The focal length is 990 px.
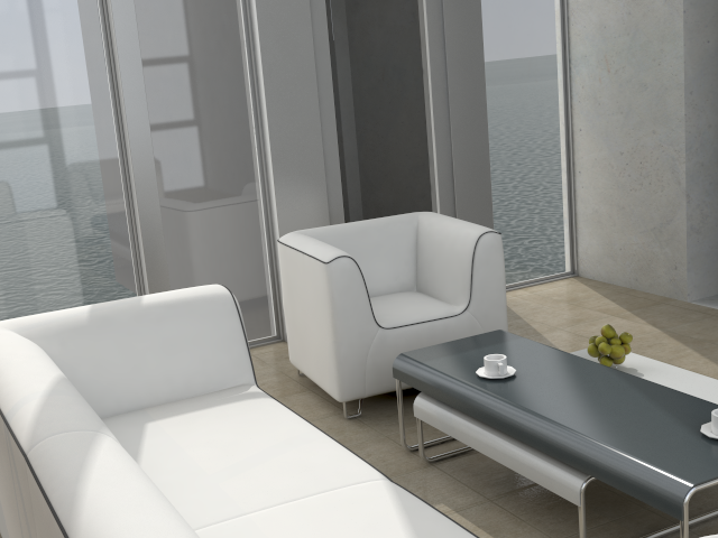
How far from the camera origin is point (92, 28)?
15.4 feet

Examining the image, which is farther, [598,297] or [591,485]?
[598,297]

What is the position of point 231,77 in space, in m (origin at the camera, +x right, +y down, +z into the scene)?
(-0.65, -0.98, 5.05)

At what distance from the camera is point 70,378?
129 inches

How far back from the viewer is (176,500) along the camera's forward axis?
2613 millimetres

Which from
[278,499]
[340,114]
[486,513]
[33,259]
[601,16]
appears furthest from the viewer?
[601,16]

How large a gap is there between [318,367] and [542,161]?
7.96 ft

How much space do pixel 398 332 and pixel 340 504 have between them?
1.69 meters

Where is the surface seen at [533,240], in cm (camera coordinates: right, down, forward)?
(106, -17, 611)

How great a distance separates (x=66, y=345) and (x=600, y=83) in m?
3.69

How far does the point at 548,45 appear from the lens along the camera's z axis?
19.5 feet

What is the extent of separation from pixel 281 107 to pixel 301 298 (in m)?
1.21

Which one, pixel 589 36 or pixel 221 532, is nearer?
pixel 221 532

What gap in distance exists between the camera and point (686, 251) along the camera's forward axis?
5.44 metres

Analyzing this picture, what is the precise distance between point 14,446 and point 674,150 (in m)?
4.07

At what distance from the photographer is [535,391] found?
3.20 m

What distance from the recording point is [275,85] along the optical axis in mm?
5053

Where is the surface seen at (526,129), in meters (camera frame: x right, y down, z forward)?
(0.99, -0.83, 5.96)

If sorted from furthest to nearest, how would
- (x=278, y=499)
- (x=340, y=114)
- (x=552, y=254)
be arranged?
(x=552, y=254), (x=340, y=114), (x=278, y=499)

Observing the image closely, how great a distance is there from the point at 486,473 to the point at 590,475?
2.68 ft

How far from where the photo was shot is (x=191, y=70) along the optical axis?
4948 millimetres

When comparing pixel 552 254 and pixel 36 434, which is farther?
pixel 552 254

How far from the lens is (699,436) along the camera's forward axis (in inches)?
108
